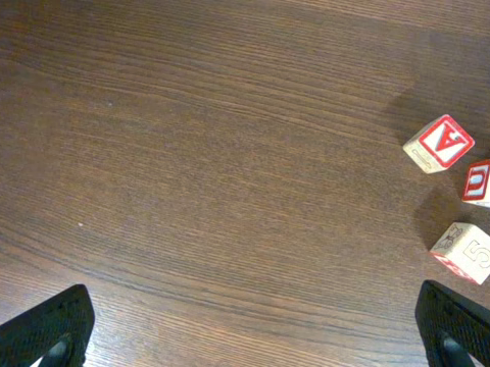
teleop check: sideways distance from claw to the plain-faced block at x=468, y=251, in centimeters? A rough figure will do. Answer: right by 15
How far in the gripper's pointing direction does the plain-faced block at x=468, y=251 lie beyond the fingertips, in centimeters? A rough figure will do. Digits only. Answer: 12
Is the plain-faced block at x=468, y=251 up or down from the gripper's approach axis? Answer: down
